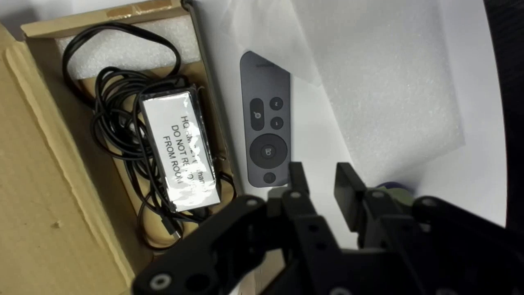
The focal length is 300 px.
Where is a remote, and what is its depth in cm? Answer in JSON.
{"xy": [264, 78], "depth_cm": 28.0}
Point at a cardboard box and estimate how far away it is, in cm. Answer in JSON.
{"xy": [73, 252], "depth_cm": 27.1}
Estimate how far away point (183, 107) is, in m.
0.241
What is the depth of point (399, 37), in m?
0.272
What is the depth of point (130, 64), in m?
0.260
